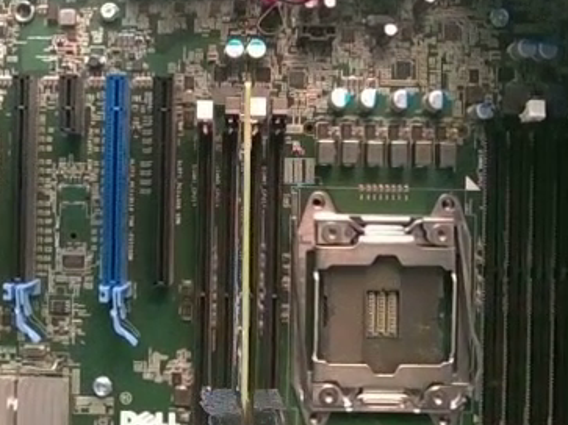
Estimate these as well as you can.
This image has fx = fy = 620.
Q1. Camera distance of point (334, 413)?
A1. Its depth is about 11.0 inches.

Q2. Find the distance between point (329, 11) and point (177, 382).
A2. Just about 6.8 inches.

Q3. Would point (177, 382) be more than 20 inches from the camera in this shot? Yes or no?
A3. no

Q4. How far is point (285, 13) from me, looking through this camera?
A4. Roughly 10.5 inches.

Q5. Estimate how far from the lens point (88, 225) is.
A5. About 10.4 inches from the camera.

